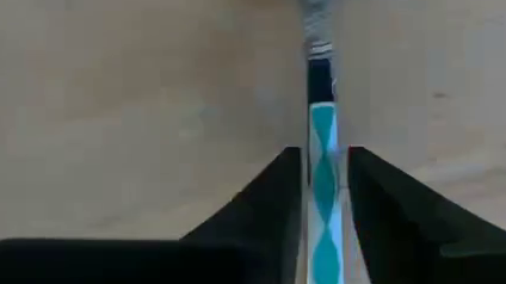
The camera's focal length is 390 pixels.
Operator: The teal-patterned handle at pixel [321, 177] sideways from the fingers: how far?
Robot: right 0.1 centimeters
